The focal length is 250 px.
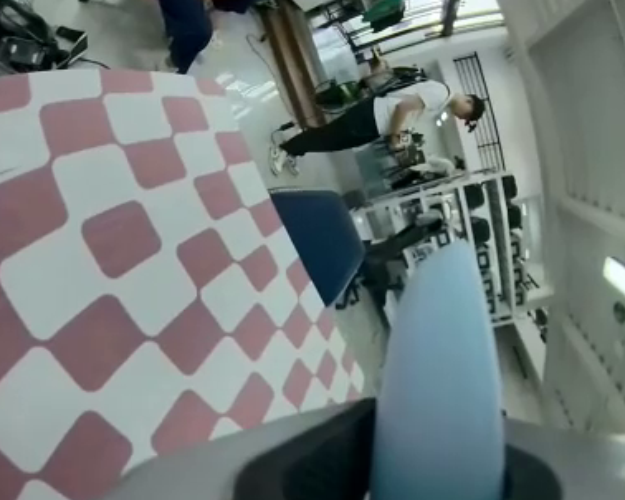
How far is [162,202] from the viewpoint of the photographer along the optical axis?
346mm

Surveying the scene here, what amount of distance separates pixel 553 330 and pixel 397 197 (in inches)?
141.85

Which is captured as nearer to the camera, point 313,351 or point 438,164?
point 313,351

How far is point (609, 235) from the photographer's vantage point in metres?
1.52

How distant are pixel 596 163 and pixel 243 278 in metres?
3.50

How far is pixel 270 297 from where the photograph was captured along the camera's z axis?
1.542 ft

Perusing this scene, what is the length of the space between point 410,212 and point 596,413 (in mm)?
3986

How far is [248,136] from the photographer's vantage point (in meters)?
2.06

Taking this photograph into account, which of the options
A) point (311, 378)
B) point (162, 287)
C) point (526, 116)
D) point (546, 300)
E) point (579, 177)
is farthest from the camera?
point (526, 116)

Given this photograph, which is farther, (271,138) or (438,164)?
(438,164)

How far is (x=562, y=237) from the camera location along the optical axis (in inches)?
99.19

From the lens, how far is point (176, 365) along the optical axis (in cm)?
29.7

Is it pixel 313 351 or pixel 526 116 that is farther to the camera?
pixel 526 116

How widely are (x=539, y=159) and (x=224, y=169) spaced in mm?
3991

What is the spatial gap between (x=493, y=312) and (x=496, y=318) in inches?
5.63

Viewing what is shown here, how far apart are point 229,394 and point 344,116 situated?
1.97 meters

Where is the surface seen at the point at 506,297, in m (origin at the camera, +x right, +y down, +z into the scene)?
(2.766, 0.642, 2.852)

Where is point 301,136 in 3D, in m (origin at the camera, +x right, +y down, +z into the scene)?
(-0.116, -0.945, 2.079)

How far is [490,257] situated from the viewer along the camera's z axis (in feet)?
9.11

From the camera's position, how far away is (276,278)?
0.50m

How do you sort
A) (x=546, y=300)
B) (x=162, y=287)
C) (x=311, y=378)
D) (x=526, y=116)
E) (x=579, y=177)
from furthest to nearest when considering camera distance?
1. (x=526, y=116)
2. (x=546, y=300)
3. (x=579, y=177)
4. (x=311, y=378)
5. (x=162, y=287)

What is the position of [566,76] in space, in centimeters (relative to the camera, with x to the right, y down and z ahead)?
(264.4, -214.1, 163.3)

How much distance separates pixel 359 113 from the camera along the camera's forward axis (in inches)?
69.21
